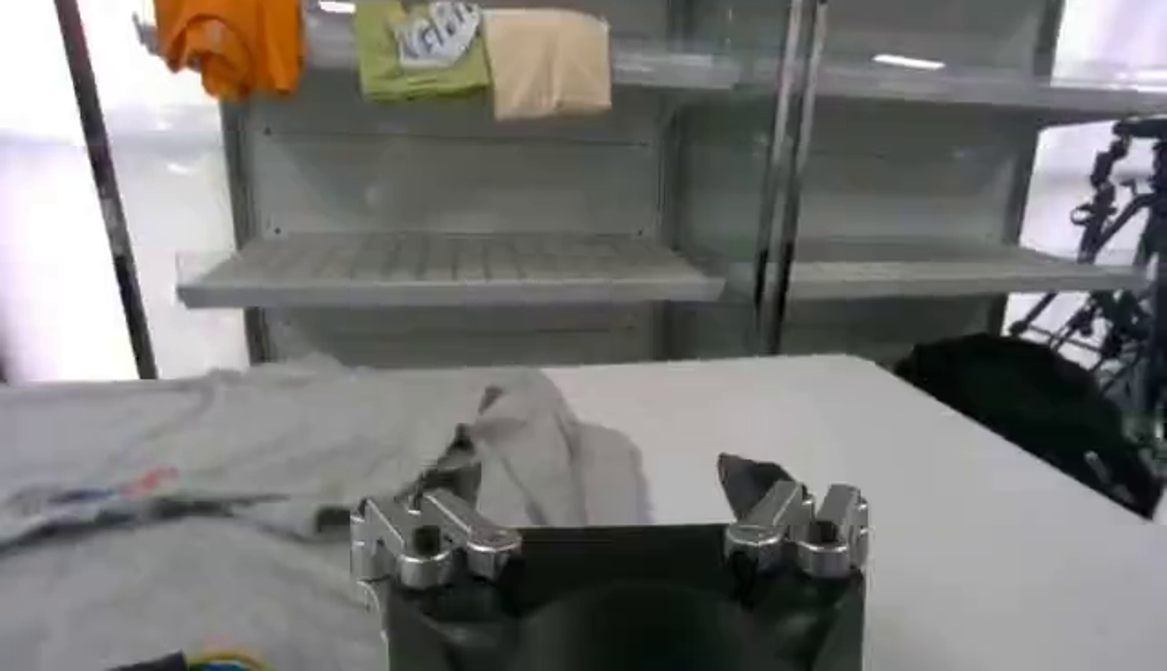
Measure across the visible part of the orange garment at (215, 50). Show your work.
True size ≈ 18.7 cm
Opposite edges: (161, 50), (303, 50)
Size in pixels = 303 − 161 = 142 px
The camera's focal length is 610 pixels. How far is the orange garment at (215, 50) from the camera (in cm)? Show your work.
Distance from the camera = focal length × true size ÷ size in pixels = 610 × 18.7 ÷ 142 = 80.3 cm
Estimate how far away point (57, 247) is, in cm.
142.3
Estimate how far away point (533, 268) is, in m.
1.12
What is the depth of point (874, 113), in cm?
144.9
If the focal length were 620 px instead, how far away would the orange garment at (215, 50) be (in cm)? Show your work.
Distance from the camera = focal length × true size ÷ size in pixels = 620 × 18.7 ÷ 142 = 81.6 cm
